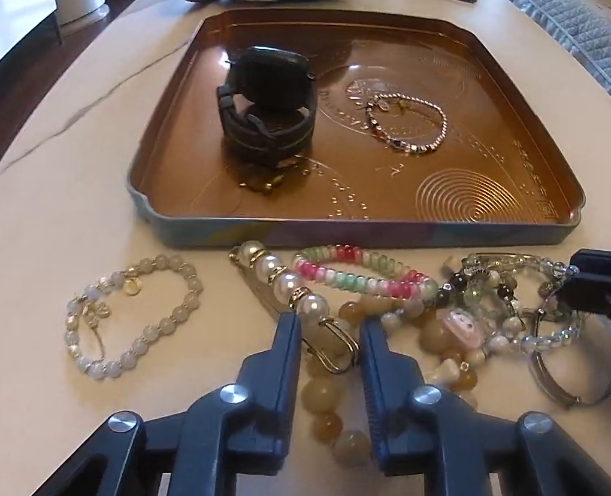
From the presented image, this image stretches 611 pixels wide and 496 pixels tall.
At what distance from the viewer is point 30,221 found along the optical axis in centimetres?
16.3

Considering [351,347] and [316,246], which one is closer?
[351,347]

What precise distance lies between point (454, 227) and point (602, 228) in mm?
127

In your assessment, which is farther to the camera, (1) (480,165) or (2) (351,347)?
(1) (480,165)

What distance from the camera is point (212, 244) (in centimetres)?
15.6

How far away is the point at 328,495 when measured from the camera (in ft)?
0.349

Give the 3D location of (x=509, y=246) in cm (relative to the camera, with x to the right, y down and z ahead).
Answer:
(10.4, 0.0, 16.9)

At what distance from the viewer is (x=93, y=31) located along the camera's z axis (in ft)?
3.906

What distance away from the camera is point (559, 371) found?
0.131 m

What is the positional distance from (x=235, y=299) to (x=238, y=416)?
0.247 ft

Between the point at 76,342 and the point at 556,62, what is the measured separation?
20.45 inches

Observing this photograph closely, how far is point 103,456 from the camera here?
0.057m

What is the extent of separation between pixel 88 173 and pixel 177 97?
78mm

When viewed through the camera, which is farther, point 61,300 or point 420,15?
point 420,15

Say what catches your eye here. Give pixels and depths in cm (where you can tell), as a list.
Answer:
- dark watch (266,109)
- silver bead bracelet (407,124)
- pink-and-green bracelet (362,271)
- pale bracelet (128,318)
- metal clasp (329,350): 12.9 cm
- copper tray (357,234): 15.6 cm

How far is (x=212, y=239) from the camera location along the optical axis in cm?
15.4

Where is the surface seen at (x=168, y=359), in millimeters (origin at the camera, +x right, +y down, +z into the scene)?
(-53, 43, 131)

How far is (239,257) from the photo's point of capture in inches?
6.09
